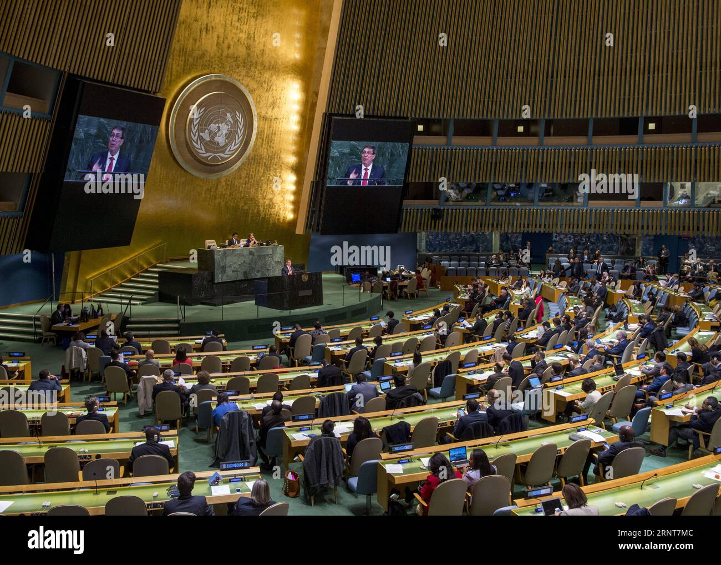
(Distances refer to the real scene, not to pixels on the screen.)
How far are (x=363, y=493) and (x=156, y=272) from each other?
15236 millimetres

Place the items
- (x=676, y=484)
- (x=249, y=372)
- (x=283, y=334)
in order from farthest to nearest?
(x=283, y=334), (x=249, y=372), (x=676, y=484)

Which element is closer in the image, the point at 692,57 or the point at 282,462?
the point at 282,462

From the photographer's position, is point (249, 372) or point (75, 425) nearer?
point (75, 425)

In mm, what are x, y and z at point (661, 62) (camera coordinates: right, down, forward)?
(10716, -7817, 24812)

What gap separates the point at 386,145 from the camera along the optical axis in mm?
24562

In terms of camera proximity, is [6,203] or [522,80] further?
[522,80]

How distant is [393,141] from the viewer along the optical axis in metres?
24.7

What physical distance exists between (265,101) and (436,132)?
26.5 ft

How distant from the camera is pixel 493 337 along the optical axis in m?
16.0

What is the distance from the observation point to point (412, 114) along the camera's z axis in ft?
83.4

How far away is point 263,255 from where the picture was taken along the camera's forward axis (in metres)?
20.9

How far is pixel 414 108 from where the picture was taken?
83.4ft

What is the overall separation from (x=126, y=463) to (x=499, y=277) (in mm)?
19664

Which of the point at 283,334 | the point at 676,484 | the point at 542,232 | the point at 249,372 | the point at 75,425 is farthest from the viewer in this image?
the point at 542,232

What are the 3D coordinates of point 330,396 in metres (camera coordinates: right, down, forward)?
(-0.42, 1.61, 9.88)

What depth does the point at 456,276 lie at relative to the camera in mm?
27672

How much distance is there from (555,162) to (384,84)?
733 centimetres

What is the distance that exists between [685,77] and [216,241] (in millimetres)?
17391

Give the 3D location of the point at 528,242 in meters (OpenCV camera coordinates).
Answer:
(7.34, -1.75, 30.45)

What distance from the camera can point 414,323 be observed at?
18.0 m

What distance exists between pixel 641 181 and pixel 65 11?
2008 centimetres

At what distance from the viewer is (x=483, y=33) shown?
84.7 ft
